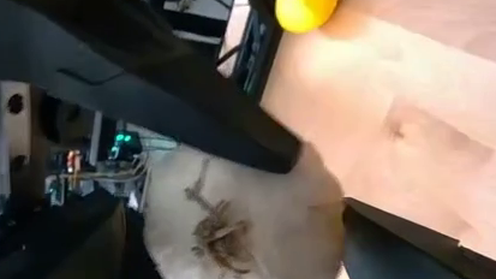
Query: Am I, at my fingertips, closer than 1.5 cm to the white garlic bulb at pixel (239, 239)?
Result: no
